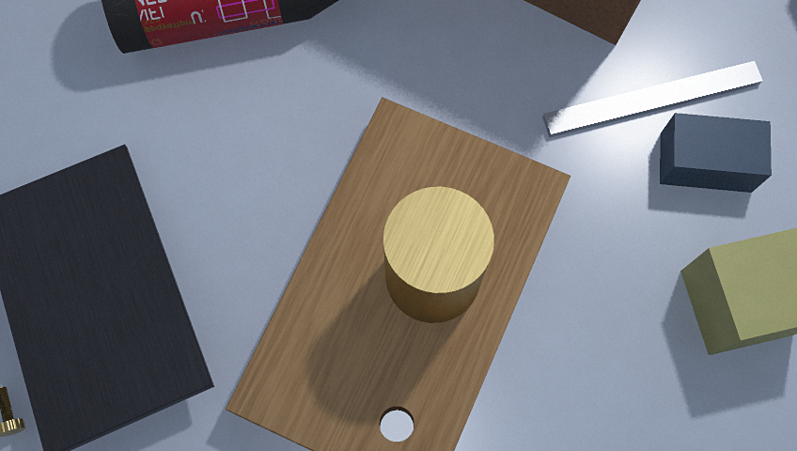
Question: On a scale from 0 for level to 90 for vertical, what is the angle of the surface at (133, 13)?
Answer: about 46 deg

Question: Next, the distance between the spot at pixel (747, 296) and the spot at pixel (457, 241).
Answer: about 5.2 inches

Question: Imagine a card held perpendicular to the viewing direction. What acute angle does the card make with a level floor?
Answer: about 17 deg

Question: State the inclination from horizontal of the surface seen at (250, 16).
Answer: about 78 deg

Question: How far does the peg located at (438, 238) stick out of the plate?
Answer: about 2.4 inches

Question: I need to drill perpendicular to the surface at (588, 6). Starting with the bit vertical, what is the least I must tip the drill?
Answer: about 90 deg

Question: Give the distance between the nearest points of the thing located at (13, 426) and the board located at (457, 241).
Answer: about 3.6 inches

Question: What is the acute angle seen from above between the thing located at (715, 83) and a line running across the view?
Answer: about 15 deg

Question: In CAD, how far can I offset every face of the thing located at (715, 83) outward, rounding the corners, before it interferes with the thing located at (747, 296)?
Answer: about 3.2 inches

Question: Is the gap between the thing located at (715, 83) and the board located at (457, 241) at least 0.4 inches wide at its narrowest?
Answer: yep

